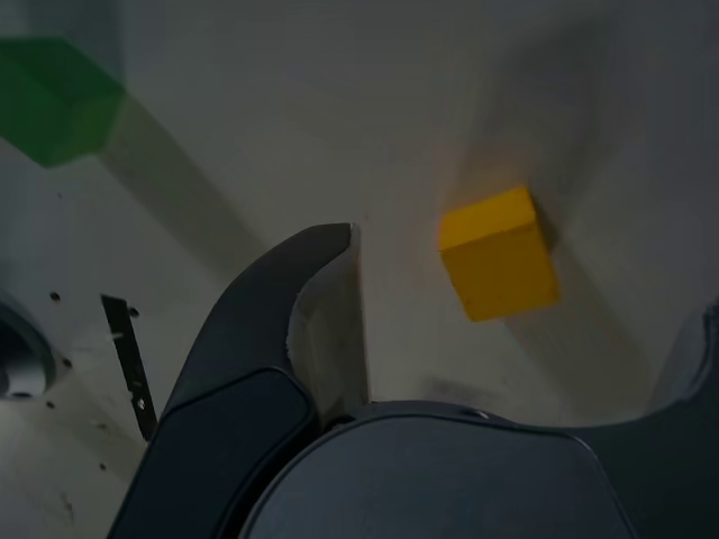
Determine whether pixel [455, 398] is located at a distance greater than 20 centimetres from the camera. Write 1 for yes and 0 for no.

1

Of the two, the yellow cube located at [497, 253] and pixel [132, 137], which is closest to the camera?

The yellow cube located at [497, 253]

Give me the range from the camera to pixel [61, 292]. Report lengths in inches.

12.2 inches

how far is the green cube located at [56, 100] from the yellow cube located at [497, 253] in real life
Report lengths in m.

0.203 metres

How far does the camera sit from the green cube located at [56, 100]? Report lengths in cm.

19.3 centimetres

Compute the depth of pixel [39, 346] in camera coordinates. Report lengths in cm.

34.0 centimetres

